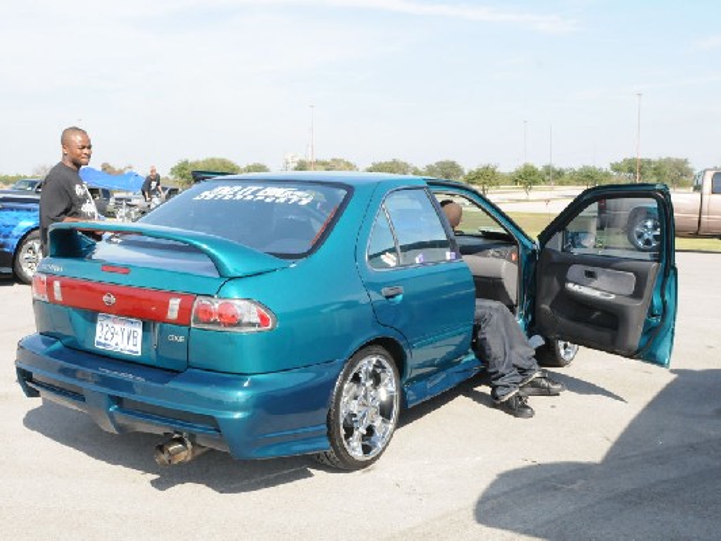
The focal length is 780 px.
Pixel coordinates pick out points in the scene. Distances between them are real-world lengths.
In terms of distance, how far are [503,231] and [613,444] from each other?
1.85m

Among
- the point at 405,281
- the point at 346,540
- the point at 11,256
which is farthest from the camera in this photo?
the point at 11,256

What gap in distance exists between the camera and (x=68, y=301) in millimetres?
3892

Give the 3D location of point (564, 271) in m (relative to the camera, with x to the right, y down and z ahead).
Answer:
(1.44, 0.01, 5.53)

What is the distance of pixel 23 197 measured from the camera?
38.8 ft

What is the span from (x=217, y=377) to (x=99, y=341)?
73 centimetres

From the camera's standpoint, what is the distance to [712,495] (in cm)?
393

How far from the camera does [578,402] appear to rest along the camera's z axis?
5623 mm

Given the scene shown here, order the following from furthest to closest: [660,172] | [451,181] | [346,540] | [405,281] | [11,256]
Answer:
[660,172]
[11,256]
[451,181]
[405,281]
[346,540]

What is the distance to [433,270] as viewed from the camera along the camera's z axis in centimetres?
464

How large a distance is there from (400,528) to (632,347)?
244 centimetres

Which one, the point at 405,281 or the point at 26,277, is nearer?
the point at 405,281

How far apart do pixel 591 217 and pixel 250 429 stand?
311cm

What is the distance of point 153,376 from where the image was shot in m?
3.55

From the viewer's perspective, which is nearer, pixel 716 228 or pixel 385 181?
pixel 385 181

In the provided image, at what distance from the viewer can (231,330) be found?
11.1ft

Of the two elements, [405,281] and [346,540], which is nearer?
[346,540]

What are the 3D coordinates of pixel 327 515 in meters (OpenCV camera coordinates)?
(-0.15, 1.12, 3.58)

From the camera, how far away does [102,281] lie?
373 cm

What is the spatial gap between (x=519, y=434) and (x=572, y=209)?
1.66 meters

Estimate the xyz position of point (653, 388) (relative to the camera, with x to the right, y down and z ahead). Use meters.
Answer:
(2.27, 0.91, 6.07)

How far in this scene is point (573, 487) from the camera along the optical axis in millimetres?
3990

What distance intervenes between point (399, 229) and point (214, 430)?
1.67 metres
